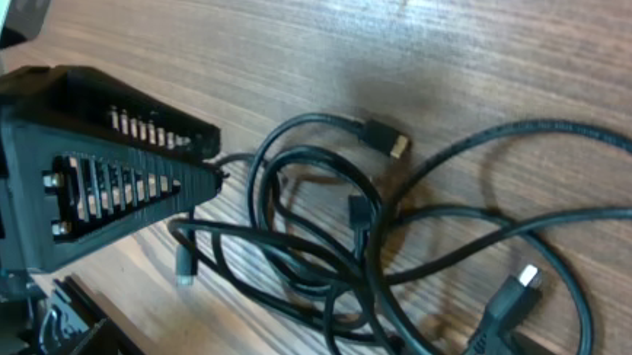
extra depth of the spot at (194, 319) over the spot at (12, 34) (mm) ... 228
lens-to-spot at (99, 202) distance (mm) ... 186
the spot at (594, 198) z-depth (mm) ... 214
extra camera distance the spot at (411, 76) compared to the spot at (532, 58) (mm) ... 38
